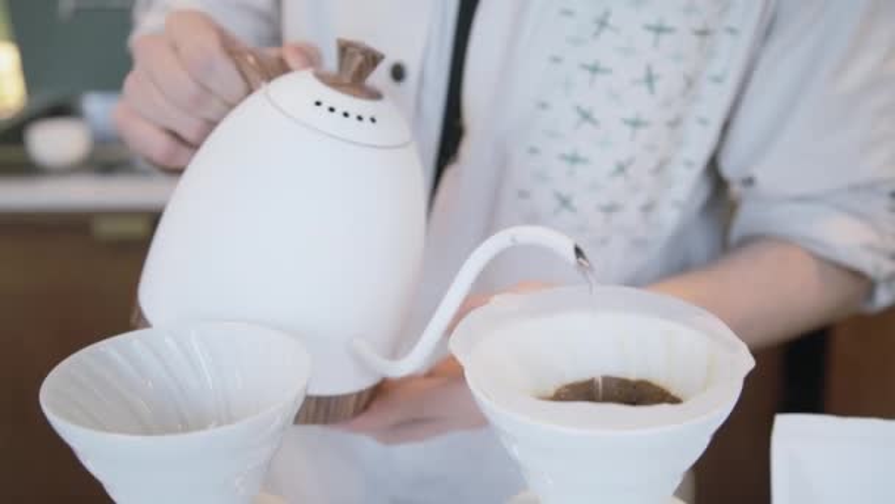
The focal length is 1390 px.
| the kettle spout camera range | 709 millimetres. |
| Euclidean distance the kettle lid at (342, 100) to the point at (726, 350) | 255 millimetres. |
| nearer the camera, the point at (100, 397) or the point at (800, 137) | The point at (100, 397). |
| depth diff the point at (666, 146) - the point at (726, 350) | 381 millimetres. |
| viewer distance to the kettle lid | 769 millimetres. |
| sensor-to-white gooseneck kettle distance | 744 millimetres. |
| d(the white gooseneck kettle at (311, 230), the kettle spout at (464, 291)) | 94 millimetres. |
